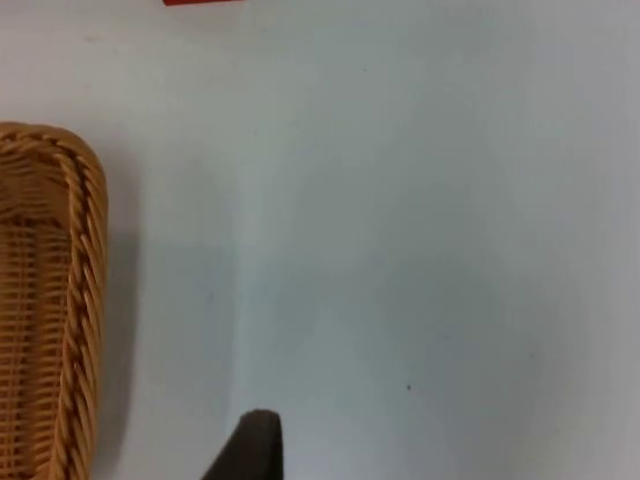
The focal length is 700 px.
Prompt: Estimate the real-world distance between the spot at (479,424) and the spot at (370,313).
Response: About 7.6 centimeters

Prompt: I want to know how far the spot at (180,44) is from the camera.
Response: About 41.3 centimeters

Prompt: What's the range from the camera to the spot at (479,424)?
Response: About 34.4 centimeters

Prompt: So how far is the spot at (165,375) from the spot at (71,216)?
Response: About 9.5 centimeters

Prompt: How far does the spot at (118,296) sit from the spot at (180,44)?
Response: About 15.0 centimeters

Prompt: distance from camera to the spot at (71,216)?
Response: About 31.6 centimeters

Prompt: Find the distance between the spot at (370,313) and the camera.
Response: About 36.3 centimeters

